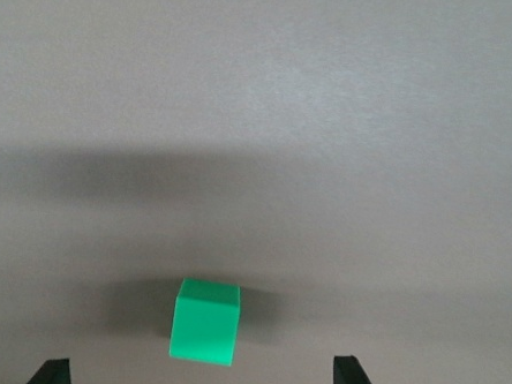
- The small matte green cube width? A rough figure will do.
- 3cm
